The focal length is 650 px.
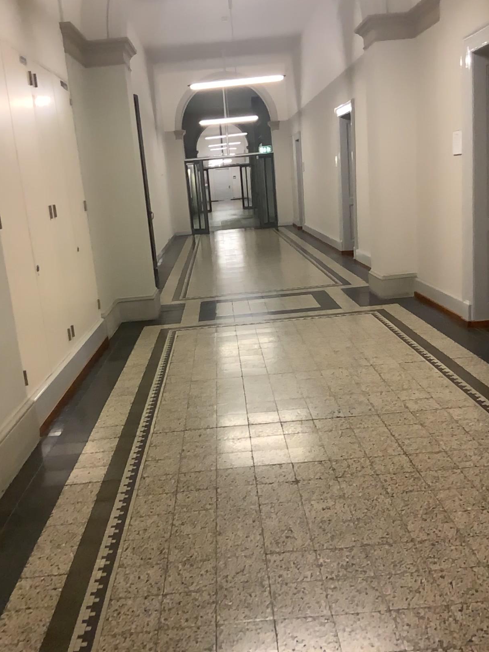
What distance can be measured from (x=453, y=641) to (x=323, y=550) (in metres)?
0.64

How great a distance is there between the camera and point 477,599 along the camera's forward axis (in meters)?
2.26

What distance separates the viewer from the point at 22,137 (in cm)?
452

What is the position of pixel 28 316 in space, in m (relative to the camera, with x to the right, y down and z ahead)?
(-1.42, -0.06, 4.19)

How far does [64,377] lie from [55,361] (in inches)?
5.3

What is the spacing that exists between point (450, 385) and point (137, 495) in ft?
7.50

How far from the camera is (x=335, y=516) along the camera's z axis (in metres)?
2.86

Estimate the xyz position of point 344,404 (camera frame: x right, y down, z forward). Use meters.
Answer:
(0.65, 0.51, 4.21)

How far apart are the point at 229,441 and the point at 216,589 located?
1392mm

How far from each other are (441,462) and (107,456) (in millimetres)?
1818

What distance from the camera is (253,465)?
3.43 m

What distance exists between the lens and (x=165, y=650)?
2.13m

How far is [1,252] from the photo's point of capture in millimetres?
3658

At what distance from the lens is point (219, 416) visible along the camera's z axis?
4.16 meters

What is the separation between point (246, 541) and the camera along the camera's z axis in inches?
107

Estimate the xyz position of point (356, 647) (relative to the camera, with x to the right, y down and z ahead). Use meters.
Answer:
(0.36, 1.03, 2.08)

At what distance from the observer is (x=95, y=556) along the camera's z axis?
2694 mm
